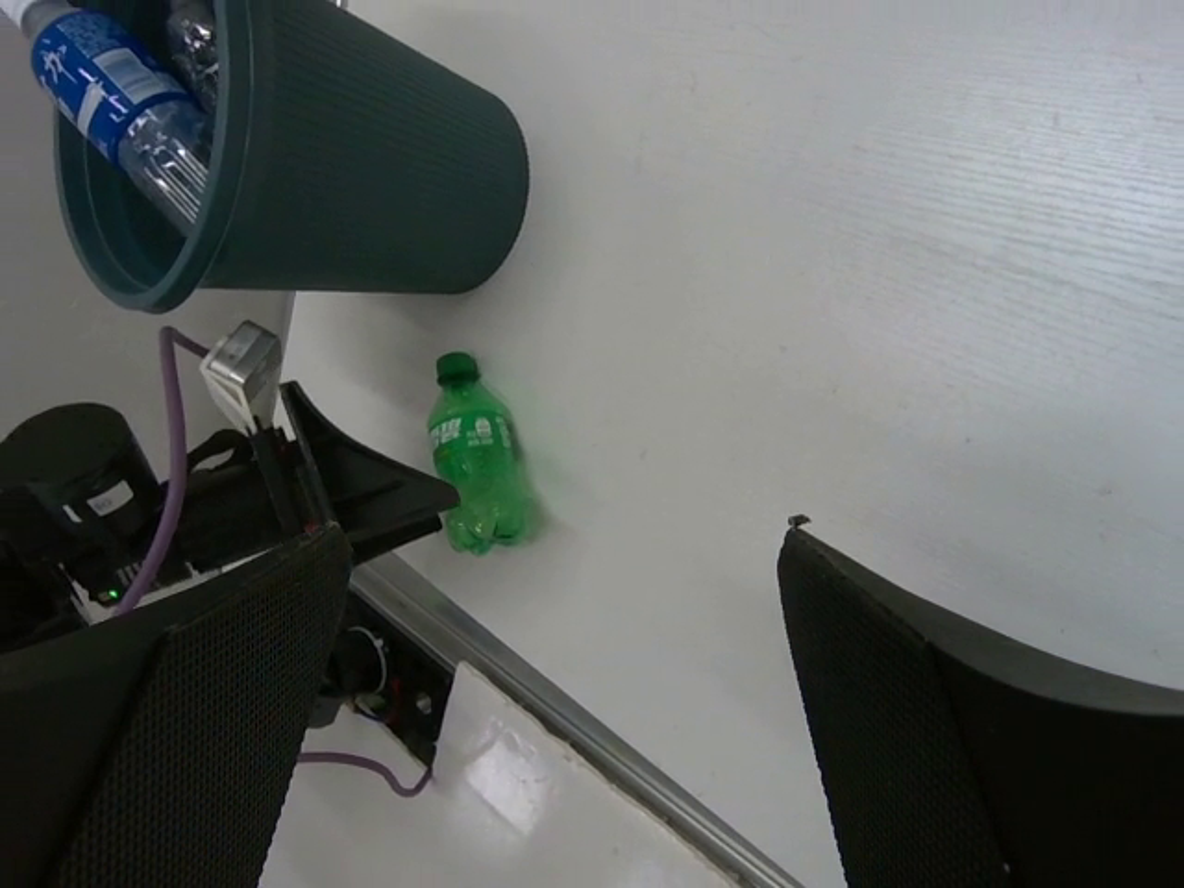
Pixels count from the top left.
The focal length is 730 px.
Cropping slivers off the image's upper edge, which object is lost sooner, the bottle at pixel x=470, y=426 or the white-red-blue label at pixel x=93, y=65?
The white-red-blue label.
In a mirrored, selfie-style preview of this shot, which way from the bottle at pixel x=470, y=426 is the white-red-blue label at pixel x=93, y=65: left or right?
Right.
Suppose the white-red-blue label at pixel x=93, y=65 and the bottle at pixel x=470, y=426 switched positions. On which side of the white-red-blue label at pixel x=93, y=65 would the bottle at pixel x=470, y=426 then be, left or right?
Left.
